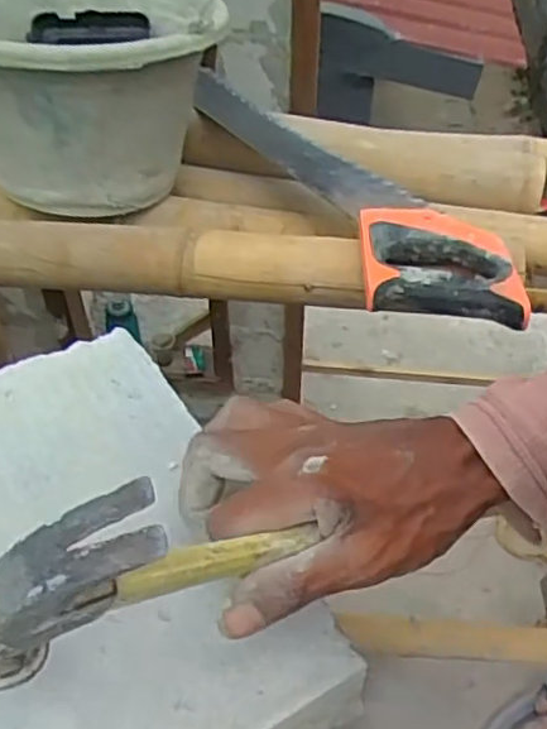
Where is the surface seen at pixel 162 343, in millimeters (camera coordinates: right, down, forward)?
(-297, -52, 2142)

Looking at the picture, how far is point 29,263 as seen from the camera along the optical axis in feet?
2.172

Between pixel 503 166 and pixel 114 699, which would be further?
pixel 503 166

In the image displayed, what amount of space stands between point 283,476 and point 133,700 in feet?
0.396

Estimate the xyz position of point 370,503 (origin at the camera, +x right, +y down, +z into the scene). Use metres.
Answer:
(0.041, 0.058, 0.309)

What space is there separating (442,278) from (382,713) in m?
0.296

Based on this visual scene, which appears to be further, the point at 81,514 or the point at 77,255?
the point at 77,255

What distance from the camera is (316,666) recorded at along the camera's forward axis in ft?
1.122

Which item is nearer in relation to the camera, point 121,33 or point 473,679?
point 473,679

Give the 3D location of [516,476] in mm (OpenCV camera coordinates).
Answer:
(104, 48, 313)

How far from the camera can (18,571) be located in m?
0.249

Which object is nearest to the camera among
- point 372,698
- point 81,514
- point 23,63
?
point 81,514

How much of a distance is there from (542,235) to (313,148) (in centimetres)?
25.1

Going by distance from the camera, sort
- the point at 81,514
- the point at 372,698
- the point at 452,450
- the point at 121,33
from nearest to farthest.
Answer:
the point at 81,514 → the point at 452,450 → the point at 372,698 → the point at 121,33

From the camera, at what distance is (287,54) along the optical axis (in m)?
1.500

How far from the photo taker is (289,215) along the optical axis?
2.466 feet

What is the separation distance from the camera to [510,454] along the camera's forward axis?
0.312 metres

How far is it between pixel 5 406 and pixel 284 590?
0.209 meters

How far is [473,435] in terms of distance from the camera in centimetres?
32.0

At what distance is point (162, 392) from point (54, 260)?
26.2 cm

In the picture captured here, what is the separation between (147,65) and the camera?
1.962ft

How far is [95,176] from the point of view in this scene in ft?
2.169

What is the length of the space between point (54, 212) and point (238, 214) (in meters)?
0.161
